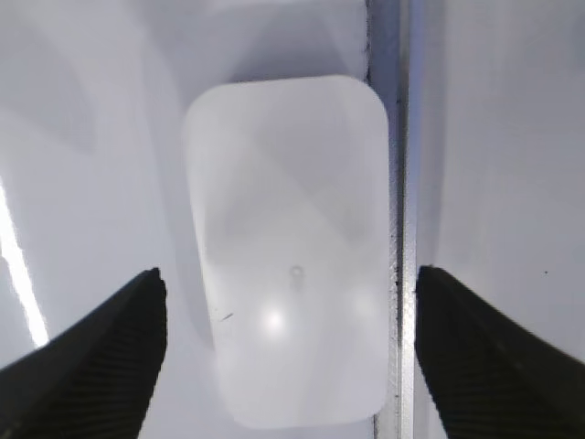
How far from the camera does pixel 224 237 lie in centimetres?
16.1

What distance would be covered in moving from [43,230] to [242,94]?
10.3cm

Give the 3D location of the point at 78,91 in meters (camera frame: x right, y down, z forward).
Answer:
(-0.078, -0.040, 0.163)

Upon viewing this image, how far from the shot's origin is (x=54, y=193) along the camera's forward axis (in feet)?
0.58

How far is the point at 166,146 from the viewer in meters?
0.17

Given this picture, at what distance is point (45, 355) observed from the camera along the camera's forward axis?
7.9cm

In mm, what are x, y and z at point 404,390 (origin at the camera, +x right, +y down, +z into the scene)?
(53, 91, 220)

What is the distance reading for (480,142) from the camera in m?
0.18

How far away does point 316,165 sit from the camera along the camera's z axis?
0.15 metres

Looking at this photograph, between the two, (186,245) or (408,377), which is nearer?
(186,245)

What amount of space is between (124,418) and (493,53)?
163mm

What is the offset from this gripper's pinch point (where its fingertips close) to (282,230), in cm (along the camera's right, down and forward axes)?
(-0.3, -1.5, 3.9)

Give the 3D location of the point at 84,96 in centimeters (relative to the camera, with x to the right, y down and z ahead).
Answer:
(-7.6, -3.9, 16.4)

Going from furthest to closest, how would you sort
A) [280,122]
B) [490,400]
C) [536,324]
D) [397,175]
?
[536,324] > [397,175] > [280,122] > [490,400]

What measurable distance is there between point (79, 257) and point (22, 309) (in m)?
0.04

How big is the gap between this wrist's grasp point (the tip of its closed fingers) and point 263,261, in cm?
4.3

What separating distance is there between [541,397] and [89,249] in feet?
0.56

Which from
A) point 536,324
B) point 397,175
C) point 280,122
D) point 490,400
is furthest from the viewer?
point 536,324

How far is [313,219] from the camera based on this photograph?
15.9 cm

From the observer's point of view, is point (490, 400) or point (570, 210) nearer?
point (490, 400)

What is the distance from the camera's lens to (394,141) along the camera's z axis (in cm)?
17.5

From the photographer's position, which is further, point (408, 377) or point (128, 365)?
point (408, 377)

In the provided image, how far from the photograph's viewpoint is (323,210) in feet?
0.52

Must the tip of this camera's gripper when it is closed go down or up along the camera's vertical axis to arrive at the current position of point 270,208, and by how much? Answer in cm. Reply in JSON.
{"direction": "up", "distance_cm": 2.4}

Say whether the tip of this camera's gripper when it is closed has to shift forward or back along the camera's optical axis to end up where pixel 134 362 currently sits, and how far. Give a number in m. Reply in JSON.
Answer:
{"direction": "back", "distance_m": 0.023}

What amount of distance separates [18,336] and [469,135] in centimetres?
21.1

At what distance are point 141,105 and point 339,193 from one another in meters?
0.08
